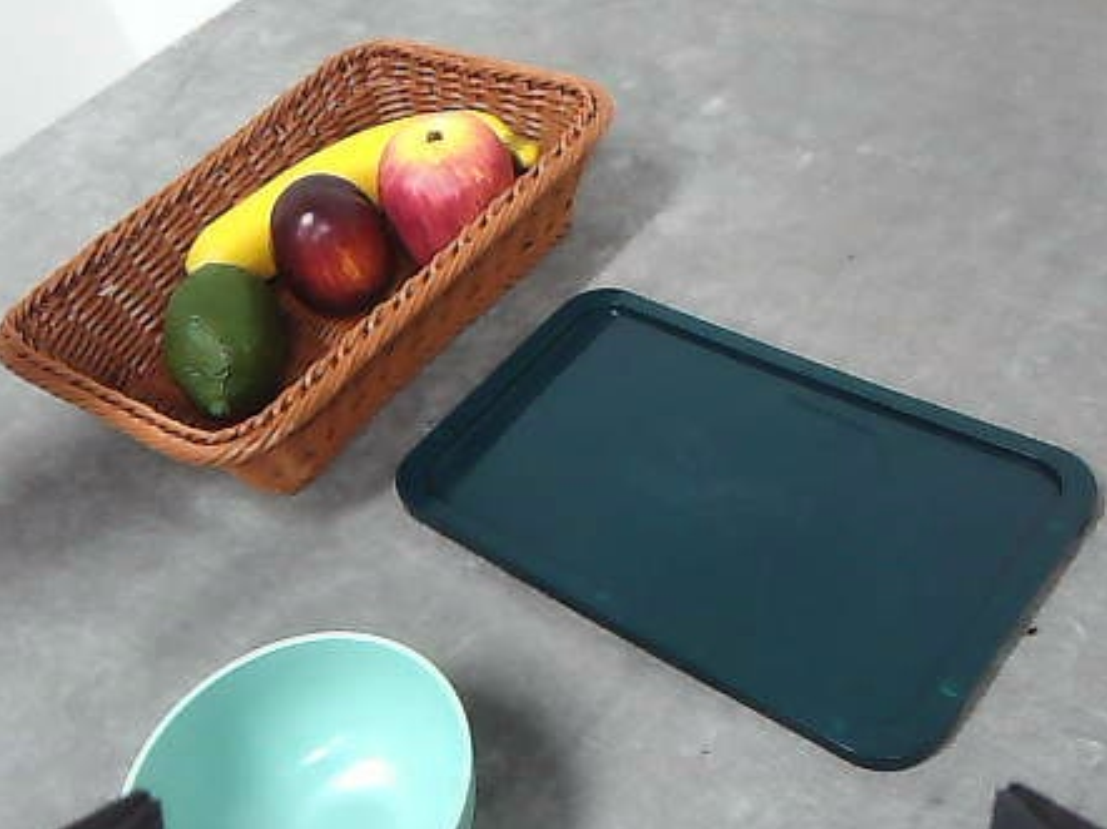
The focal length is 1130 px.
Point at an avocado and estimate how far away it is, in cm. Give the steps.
Pixel: (224, 331)
Edge pixels: (164, 341), (286, 341)
Size in pixels = 286 − 164 = 122 px
True size ≈ 5.4 cm
Depth = focal length × true size / size in pixels = 1130 × 5.4 / 122 = 50.0 cm
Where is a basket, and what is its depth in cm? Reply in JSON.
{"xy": [81, 336], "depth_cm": 56.7}
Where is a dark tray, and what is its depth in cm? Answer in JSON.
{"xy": [820, 542], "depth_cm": 45.4}
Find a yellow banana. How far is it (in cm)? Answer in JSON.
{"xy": [236, 236], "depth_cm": 57.6}
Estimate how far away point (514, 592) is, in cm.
47.0
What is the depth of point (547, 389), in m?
0.537
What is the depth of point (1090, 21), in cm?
65.2
